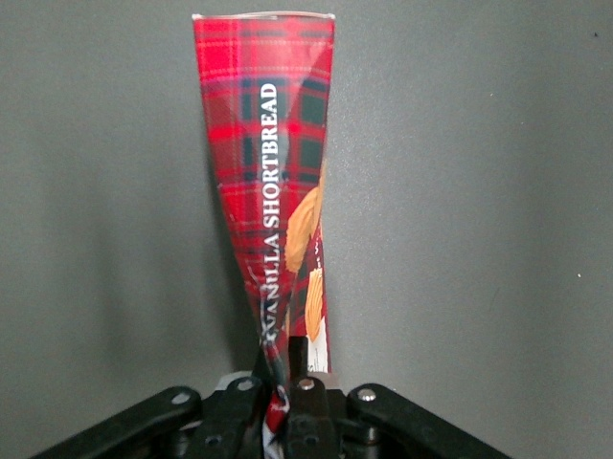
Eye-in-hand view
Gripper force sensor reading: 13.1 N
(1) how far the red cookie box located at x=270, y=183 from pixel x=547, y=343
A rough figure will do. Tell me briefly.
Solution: Straight line: 9 inches.
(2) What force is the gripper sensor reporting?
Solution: The gripper force sensor is reporting 13.1 N.
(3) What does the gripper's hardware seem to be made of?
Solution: It seems to be made of black plastic or metal parts held with metal screws.
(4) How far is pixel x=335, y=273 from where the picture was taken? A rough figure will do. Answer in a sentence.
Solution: Its depth is about 9 inches.
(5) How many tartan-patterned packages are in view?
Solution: There is one tartan-patterned package.
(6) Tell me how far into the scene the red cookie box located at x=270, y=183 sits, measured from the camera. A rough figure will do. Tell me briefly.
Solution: 4 inches, roughly.
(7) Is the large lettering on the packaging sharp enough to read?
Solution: Yes, the large white lettering is mostly clear and readable.
